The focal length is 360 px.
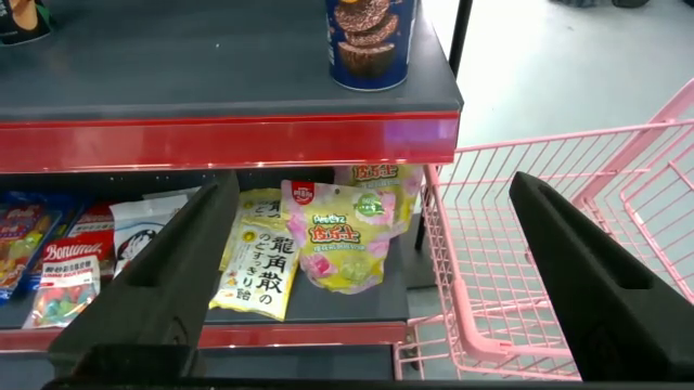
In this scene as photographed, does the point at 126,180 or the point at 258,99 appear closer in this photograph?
the point at 258,99

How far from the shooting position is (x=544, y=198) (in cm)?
10.4

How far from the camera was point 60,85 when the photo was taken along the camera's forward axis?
0.300 metres

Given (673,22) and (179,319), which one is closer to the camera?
(179,319)

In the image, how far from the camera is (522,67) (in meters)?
2.149

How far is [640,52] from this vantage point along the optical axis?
2.224 meters

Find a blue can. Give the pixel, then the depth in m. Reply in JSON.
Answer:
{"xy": [370, 43], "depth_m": 0.251}

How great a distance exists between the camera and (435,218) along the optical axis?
52.2 cm

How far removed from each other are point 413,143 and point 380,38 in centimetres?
8.0

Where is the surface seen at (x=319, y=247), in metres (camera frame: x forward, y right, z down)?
(0.572, -0.041, 0.085)

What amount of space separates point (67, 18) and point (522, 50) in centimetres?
247.0

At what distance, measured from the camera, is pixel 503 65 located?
2.160m

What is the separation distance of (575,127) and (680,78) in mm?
863

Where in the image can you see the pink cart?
(521, 270)

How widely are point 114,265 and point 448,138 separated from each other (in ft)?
2.103

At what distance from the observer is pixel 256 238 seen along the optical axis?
67.4 centimetres

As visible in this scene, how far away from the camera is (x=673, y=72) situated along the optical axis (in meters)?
2.102

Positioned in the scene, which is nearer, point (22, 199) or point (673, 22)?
point (22, 199)

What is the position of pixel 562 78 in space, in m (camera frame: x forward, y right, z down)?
(2.076, 1.282, -0.687)
